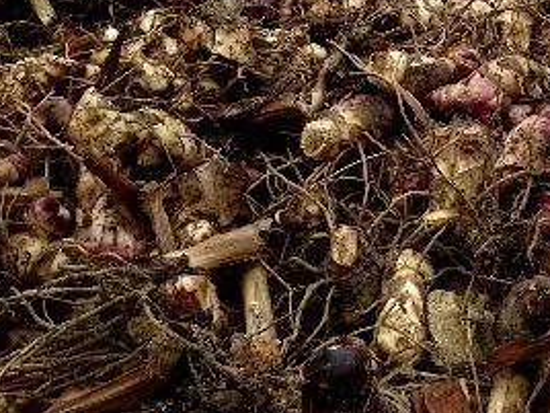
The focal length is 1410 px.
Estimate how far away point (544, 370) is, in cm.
86.9
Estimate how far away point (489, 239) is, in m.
0.923
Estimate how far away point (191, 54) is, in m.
1.097
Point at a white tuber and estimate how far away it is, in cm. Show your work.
Pixel: (405, 311)
Edges: (395, 364), (413, 251)
Size in pixels = sqrt((413 - 395)**2 + (364 - 251)**2) = 114 px
Actual size ~ 7.3 cm
Depth = focal length * actual size / size in pixels = 1410 * 7.3 / 114 = 90.3 cm
